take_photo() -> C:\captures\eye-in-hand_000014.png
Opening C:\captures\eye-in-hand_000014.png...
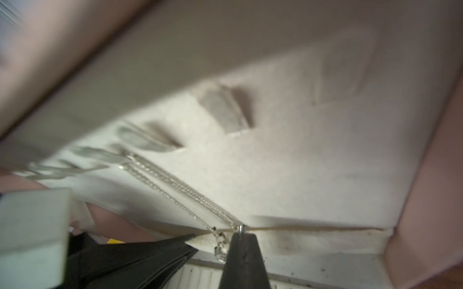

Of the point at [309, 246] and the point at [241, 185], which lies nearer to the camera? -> the point at [241, 185]
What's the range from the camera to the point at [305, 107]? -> About 4.4 cm.
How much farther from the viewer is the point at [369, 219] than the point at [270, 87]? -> Approximately 4.3 cm.
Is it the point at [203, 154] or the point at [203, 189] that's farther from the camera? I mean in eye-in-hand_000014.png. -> The more distant is the point at [203, 189].
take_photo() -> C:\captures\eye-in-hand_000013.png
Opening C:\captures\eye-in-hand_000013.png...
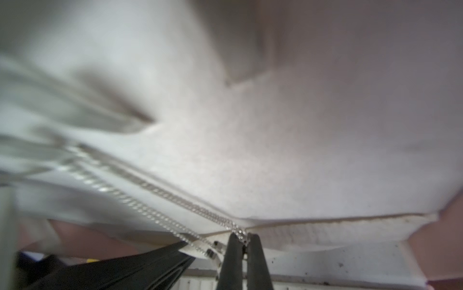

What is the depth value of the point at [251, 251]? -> I'd say 7.7 cm.
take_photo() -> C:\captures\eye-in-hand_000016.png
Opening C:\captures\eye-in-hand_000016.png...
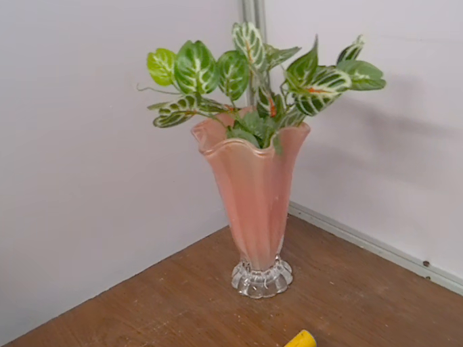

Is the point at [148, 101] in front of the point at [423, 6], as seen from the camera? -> no
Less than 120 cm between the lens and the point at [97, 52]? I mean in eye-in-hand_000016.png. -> yes
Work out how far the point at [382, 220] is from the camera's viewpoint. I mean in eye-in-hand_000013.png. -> That's 8.0 cm.
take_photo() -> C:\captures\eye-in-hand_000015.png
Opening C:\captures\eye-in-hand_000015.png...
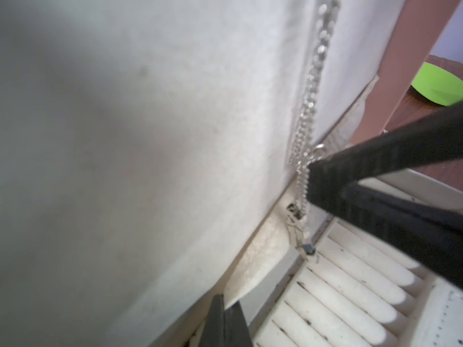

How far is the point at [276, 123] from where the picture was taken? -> Roughly 6.2 cm from the viewpoint.
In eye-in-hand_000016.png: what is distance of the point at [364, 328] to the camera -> Estimated at 57.7 cm.
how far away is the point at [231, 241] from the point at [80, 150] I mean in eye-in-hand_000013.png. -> It comes to 7.2 cm.
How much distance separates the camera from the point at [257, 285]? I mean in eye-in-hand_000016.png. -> Close to 65.3 cm.
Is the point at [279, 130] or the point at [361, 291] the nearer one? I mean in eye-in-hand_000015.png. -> The point at [279, 130].
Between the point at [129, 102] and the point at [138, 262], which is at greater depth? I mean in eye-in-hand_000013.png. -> the point at [138, 262]
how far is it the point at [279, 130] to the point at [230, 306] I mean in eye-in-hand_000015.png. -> They're about 6.9 cm apart.
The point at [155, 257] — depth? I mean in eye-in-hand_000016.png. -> Looks like 78.8 cm.
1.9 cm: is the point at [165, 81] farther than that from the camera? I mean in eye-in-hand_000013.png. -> yes
